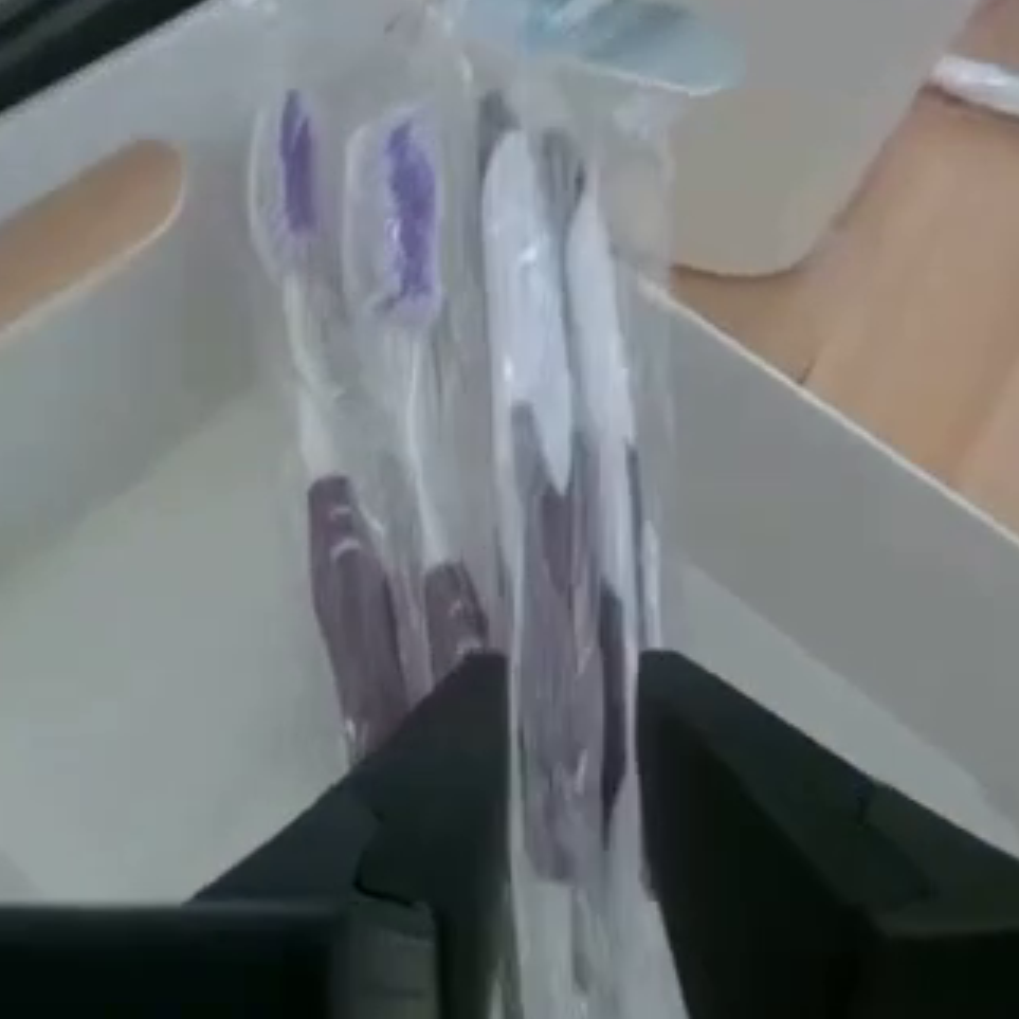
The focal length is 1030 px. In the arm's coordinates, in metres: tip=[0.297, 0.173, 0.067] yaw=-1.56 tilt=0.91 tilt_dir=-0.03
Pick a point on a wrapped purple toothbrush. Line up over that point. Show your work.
Wrapped purple toothbrush: pixel (550, 442)
Spot straight below the gripper: (573, 741)
Gap right in the picture ≈ -0.004 m
Gap up in the picture ≈ 0.033 m
Picture right, in the arm's axes = (cos(yaw), sin(yaw)) = (cos(-1.56), sin(-1.56)) = (0.011, -1.000)
Picture up, in the arm's axes = (-sin(yaw), cos(yaw)) = (1.000, 0.011)
Move = gap right × picture right + gap up × picture up = -0.004 × (0.011, -1.000) + 0.033 × (1.000, 0.011) = (0.033, 0.004) m
Target = tip + move = (0.297, 0.173) + (0.033, 0.004) = (0.330, 0.177) m
Distance to move = √(0.033² + 0.004²) = 0.033 m
Already lined up (within 0.02 m)? 0.033 ≥ 0.02, so no
